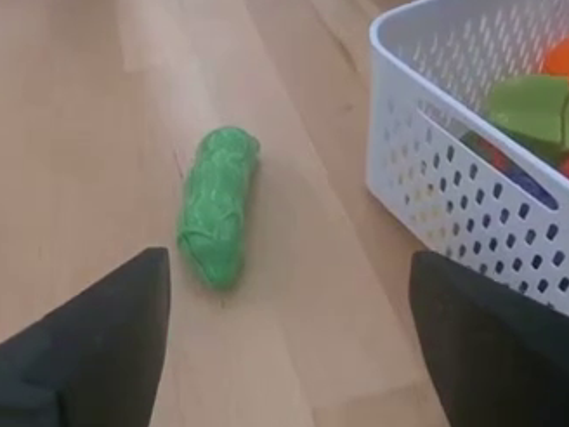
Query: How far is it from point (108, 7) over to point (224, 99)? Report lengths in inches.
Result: approx. 5.8 in
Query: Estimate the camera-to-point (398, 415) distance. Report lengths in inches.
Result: approx. 8.5 in
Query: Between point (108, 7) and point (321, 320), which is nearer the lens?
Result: point (321, 320)
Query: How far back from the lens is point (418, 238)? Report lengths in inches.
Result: approx. 10.4 in
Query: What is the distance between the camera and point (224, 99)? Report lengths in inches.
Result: approx. 13.3 in
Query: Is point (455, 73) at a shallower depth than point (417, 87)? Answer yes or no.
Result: no
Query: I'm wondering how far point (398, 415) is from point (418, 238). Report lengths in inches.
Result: approx. 3.2 in
